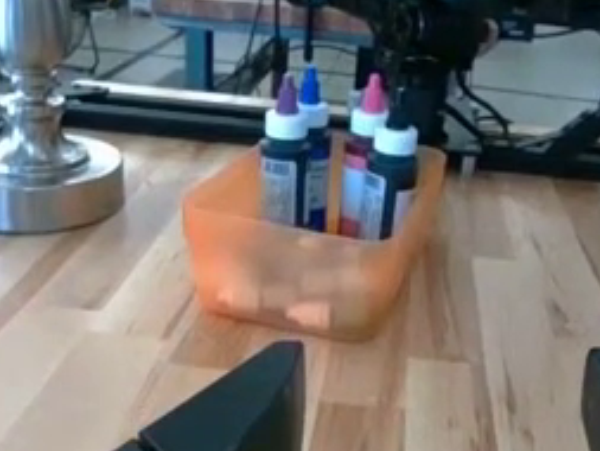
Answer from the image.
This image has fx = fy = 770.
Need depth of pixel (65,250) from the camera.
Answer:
around 0.541 m
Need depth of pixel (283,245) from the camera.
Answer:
around 0.428 m
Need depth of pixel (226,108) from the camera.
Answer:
around 0.837 m
